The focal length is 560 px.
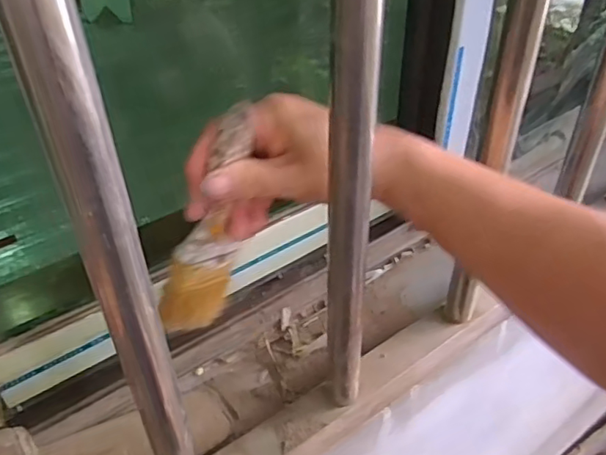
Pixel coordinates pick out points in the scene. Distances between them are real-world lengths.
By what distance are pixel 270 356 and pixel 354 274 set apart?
0.544 ft

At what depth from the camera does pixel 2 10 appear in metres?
0.150

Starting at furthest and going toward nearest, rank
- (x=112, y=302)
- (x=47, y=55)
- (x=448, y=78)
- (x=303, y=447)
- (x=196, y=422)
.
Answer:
(x=448, y=78) > (x=196, y=422) > (x=303, y=447) > (x=112, y=302) > (x=47, y=55)

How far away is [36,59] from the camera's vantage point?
0.524 ft

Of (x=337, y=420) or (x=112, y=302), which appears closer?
(x=112, y=302)

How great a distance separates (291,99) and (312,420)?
0.215 metres

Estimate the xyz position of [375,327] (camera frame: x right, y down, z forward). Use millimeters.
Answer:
(63, 87, 485)

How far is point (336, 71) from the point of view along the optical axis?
0.788 feet

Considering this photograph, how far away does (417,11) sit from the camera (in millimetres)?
455

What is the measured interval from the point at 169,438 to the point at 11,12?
216 mm

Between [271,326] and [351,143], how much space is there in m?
0.247

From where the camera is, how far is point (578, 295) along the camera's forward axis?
28.0 centimetres

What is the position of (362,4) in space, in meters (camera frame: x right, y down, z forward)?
(0.024, -0.088, 0.220)

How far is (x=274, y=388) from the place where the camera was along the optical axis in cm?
43.1

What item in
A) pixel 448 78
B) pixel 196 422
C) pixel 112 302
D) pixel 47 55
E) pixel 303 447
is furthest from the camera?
pixel 448 78

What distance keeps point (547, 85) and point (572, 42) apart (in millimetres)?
50

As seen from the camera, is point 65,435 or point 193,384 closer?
point 65,435

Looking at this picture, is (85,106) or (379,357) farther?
(379,357)

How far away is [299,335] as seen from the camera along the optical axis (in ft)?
1.528

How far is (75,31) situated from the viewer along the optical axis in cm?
16.2

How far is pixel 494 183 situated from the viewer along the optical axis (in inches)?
11.83

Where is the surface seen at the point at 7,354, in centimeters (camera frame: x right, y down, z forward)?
(-19.9, 8.5, 37.6)
